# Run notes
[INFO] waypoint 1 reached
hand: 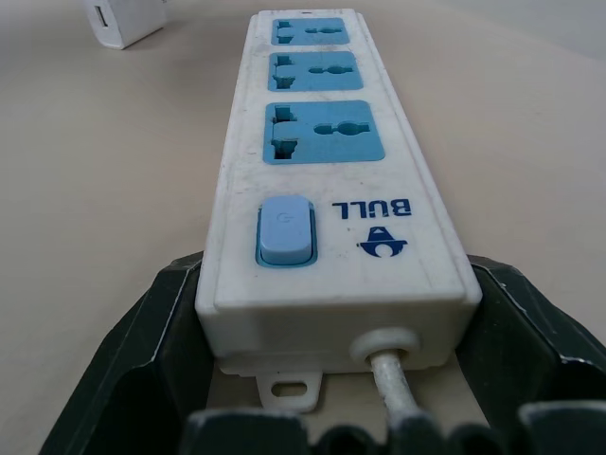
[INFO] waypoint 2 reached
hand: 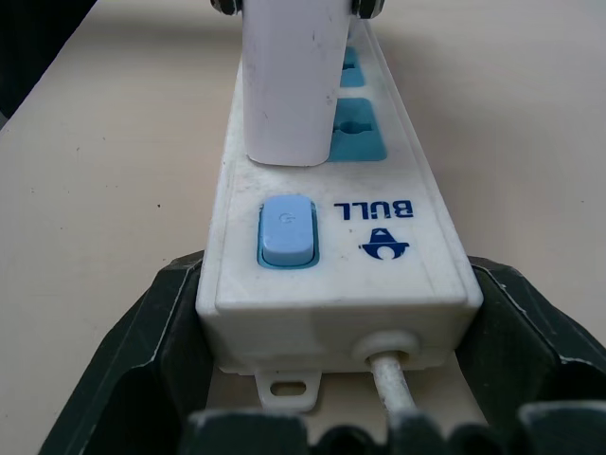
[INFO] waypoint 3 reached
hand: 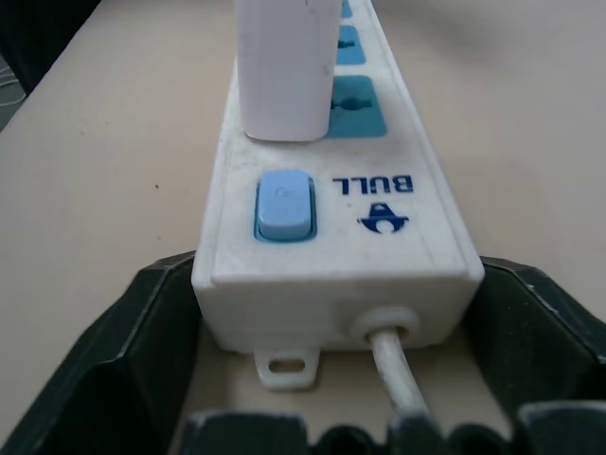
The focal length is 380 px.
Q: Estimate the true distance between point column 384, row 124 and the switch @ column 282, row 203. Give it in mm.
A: 39 millimetres
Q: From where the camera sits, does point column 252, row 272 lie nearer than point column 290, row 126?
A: yep
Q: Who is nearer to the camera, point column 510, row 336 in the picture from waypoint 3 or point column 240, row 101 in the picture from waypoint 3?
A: point column 510, row 336 in the picture from waypoint 3
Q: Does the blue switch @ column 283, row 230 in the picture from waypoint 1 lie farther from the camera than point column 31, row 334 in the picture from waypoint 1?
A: nope
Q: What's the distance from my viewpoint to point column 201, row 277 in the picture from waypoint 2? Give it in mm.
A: 74 millimetres
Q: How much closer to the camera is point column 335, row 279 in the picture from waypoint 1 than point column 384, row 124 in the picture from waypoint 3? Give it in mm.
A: 26 millimetres
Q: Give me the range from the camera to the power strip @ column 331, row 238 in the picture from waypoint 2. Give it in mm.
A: 80 millimetres
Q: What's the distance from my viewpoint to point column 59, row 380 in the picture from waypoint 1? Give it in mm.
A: 91 millimetres
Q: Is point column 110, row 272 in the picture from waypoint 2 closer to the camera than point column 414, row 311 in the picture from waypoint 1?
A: nope
